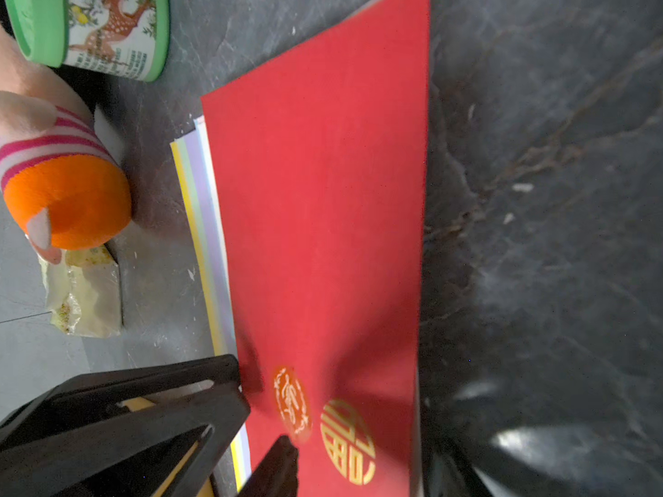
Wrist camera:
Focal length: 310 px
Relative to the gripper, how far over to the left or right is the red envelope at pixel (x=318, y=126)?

Left 2cm

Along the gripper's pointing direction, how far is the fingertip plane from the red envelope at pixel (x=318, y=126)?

5cm

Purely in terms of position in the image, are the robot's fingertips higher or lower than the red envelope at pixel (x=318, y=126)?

Lower

